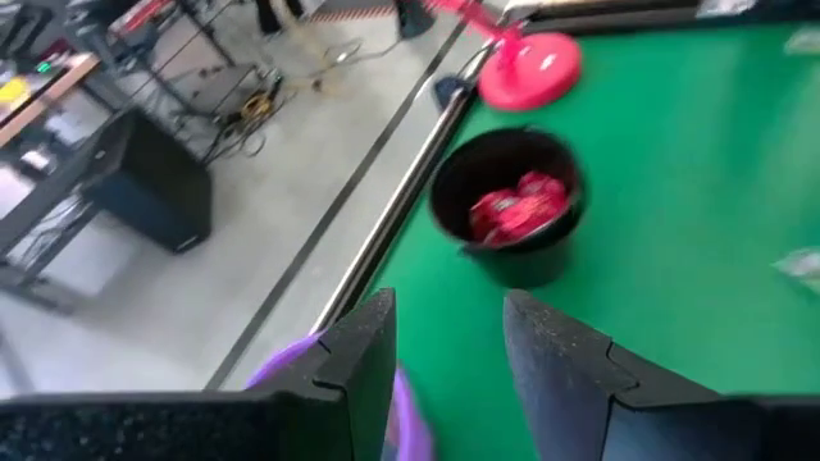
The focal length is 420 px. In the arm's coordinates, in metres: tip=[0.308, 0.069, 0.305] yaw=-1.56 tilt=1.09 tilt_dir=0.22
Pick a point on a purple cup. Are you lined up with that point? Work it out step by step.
Purple cup: at (414, 434)
Going straight down, the gripper lands: below the picture
Offset right in the picture: about -0.083 m
Offset up in the picture: about 0.019 m
Picture right, in the arm's axes = (cos(yaw), sin(yaw)) = (cos(-1.56), sin(-1.56)) = (0.011, -1.000)
Picture up, in the arm's axes = (-sin(yaw), cos(yaw)) = (1.000, 0.011)
Move = offset right * picture right + offset up * picture up = -0.083 * (0.011, -1.000) + 0.019 * (1.000, 0.011) = (0.018, 0.083) m
Goal = tip + move = (0.308, 0.069) + (0.018, 0.083) = (0.326, 0.152) m
Distance to move = sqrt(0.018^2 + 0.083^2) = 0.085 m
Lined up (within 0.02 m)? 0.085 >= 0.02, so no
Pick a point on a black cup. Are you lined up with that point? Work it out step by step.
Black cup: at (508, 153)
Going straight down, the gripper lands: below the picture
Offset right in the picture: about 0.014 m
Offset up in the picture: about 0.299 m
Picture right, in the arm's axes = (cos(yaw), sin(yaw)) = (cos(-1.56), sin(-1.56)) = (0.011, -1.000)
Picture up, in the arm's axes = (-sin(yaw), cos(yaw)) = (1.000, 0.011)
Move = offset right * picture right + offset up * picture up = 0.014 * (0.011, -1.000) + 0.299 * (1.000, 0.011) = (0.299, -0.011) m
Goal = tip + move = (0.308, 0.069) + (0.299, -0.011) = (0.607, 0.058) m
Distance to move = sqrt(0.299^2 + (-0.011)^2) = 0.299 m
Lined up (within 0.02 m)? 0.299 >= 0.02, so no
